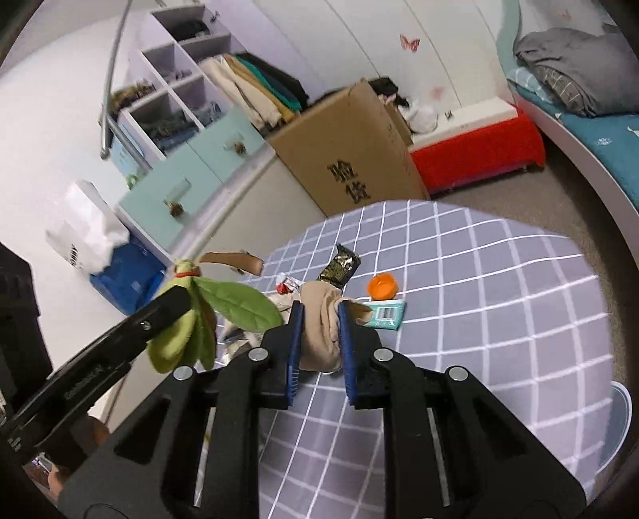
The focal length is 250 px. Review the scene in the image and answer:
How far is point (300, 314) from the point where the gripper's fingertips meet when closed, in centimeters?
2.4

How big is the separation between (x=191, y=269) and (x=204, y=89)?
124.0 cm

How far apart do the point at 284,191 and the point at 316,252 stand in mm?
736

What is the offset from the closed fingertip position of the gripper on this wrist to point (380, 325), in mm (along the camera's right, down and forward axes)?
(54, 37, 86)

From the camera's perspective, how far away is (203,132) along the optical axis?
2.806ft

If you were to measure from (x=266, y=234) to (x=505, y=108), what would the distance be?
1.359 metres

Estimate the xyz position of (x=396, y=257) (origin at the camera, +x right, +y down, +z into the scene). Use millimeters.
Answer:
(85, 13, 271)

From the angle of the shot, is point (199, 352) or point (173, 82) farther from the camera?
point (173, 82)

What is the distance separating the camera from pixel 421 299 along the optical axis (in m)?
0.212

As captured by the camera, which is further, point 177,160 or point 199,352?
point 177,160

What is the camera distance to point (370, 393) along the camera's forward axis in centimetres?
6.2

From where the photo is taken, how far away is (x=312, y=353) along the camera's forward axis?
0.103 m

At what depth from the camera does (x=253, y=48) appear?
1.150 meters

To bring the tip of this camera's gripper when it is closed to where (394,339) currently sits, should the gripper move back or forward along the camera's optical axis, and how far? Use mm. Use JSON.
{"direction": "forward", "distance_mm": 72}

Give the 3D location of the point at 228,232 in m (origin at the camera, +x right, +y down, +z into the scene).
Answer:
(-0.316, -0.046, 0.796)

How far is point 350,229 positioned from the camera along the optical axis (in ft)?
1.201

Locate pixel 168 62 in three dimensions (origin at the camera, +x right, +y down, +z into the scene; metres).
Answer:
(-0.796, -0.956, 0.818)

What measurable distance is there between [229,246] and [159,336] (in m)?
0.700

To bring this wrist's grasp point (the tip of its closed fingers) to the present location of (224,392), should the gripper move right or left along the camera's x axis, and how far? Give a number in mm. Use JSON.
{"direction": "left", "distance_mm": 29}

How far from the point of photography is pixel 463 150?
105.7cm

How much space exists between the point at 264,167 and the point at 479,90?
133.2 cm

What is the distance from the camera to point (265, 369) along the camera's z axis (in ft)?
0.236

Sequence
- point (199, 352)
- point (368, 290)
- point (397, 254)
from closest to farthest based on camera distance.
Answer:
point (199, 352) < point (368, 290) < point (397, 254)

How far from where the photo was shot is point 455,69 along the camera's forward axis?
100.1 centimetres

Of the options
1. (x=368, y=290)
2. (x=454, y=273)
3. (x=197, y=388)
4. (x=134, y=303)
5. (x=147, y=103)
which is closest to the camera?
(x=197, y=388)

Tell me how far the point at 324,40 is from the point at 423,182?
3.474 feet

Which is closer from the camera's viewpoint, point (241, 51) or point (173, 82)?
point (173, 82)
